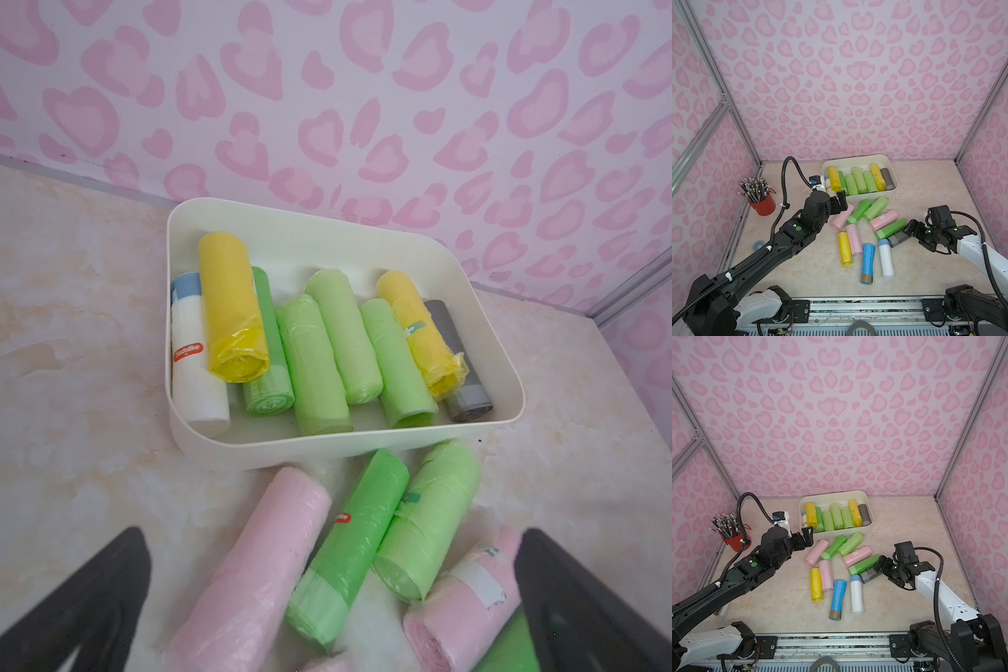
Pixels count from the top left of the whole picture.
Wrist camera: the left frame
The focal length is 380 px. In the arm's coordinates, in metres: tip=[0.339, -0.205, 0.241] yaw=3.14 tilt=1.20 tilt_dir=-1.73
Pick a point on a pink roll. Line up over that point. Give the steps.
Pink roll: at (247, 575)
Spot straight below the gripper: (214, 618)
Offset right in the image ~ 0.017 m
Offset up in the image ~ 0.023 m
Image right, in the arm's axes = (cos(yaw), sin(yaw)) = (cos(3.14), sin(3.14)) = (-1.000, 0.002)
Image up, in the arm's axes = (-sin(yaw), cos(yaw)) = (-0.002, -1.000)
Move = offset right * image right + offset up * image up = 0.017 * (-1.000, 0.002) + 0.023 * (-0.002, -1.000) = (-0.017, -0.023) m
Goal = tip + move = (0.339, -0.205) + (-0.017, -0.023) = (0.322, -0.228) m
Length of the move = sqrt((-0.017)**2 + (-0.023)**2) = 0.029 m
Lined up already (within 0.02 m)? 0.029 >= 0.02, so no
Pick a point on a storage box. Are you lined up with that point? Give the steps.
Storage box: at (330, 450)
Spot straight below the gripper: (214, 618)
Offset right in the image ~ 0.075 m
Offset up in the image ~ 0.112 m
Image right, in the arm's axes = (cos(yaw), sin(yaw)) = (cos(3.14), sin(3.14)) = (-1.000, 0.002)
Image up, in the arm's axes = (-sin(yaw), cos(yaw)) = (-0.002, -1.000)
Move = offset right * image right + offset up * image up = 0.075 * (-1.000, 0.002) + 0.112 * (-0.002, -1.000) = (-0.075, -0.112) m
Goal = tip + move = (0.339, -0.205) + (-0.075, -0.112) = (0.264, -0.317) m
Length of the move = sqrt((-0.075)**2 + (-0.112)**2) = 0.135 m
Lined up (within 0.02 m)? 0.135 >= 0.02, so no
